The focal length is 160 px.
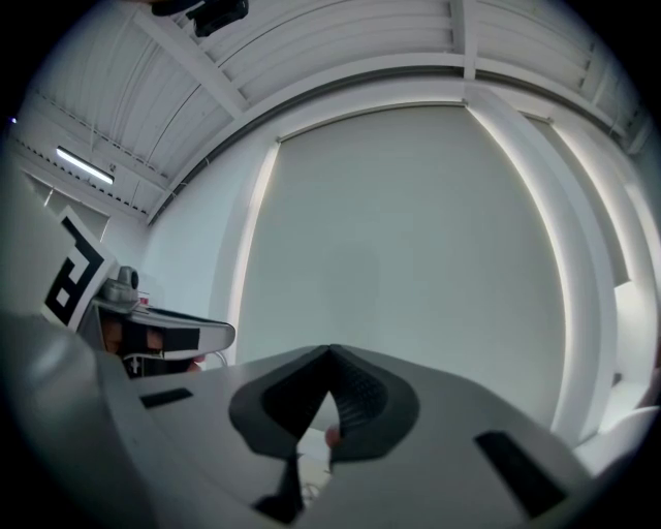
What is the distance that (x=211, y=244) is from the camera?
703 mm

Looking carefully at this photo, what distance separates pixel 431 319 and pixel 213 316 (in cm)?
86.2

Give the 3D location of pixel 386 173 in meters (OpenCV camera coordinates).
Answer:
(0.252, -0.422, 0.638)

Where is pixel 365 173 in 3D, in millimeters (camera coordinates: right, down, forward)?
(158, -437, 676)

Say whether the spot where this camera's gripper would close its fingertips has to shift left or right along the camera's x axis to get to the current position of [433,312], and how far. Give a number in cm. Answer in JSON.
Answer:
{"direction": "right", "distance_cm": 33.0}

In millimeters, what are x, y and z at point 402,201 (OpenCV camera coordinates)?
(284, -252, 575)

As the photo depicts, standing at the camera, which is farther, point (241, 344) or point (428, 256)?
point (241, 344)

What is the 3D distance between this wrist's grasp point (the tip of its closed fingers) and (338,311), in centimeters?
44.7

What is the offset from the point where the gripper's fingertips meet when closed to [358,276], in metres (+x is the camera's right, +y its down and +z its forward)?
(0.103, -0.010, 0.444)

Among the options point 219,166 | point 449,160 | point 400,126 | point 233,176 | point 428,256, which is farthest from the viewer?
point 219,166

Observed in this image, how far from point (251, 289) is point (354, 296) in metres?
0.497

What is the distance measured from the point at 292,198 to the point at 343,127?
649mm

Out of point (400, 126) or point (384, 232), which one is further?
point (400, 126)

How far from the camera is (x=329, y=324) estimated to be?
53.3cm

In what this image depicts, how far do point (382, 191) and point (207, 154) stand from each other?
5.799ft

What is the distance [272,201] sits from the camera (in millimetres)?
833

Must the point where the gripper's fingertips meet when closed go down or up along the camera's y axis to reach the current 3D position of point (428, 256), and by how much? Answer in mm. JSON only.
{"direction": "up", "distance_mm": 79}

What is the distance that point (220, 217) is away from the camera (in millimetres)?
743

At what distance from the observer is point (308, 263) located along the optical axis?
633 millimetres

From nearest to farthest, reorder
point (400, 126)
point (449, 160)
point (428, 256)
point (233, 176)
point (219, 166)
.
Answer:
point (428, 256)
point (449, 160)
point (400, 126)
point (233, 176)
point (219, 166)

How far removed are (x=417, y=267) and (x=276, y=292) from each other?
1.858 ft

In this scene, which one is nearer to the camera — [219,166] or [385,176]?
[385,176]

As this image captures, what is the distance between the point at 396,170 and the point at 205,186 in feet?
4.816

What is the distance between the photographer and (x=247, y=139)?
1.014 m

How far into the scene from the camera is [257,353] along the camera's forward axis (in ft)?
1.942

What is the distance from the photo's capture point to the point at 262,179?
911mm

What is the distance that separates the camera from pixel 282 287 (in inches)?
25.32
